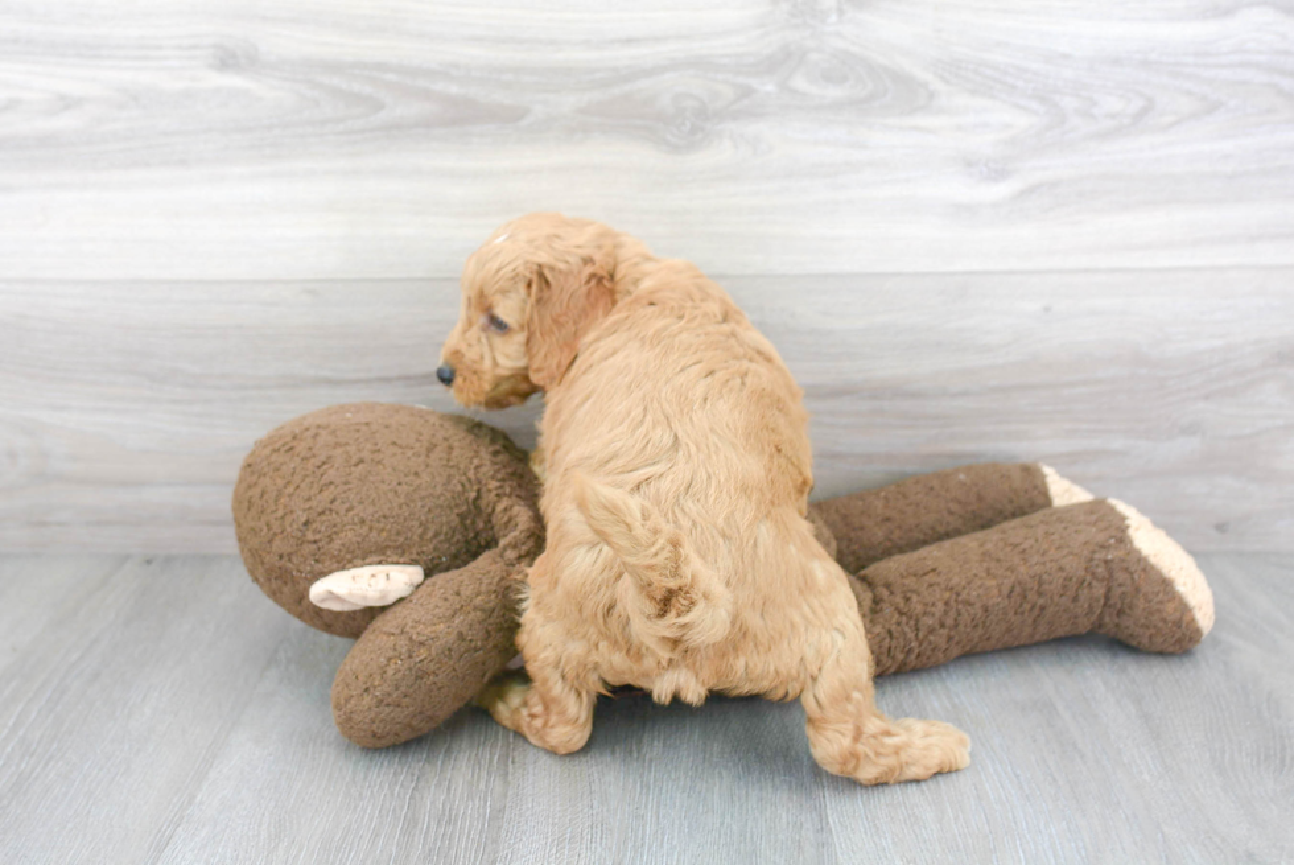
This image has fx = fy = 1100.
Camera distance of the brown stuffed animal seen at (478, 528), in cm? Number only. 68.5
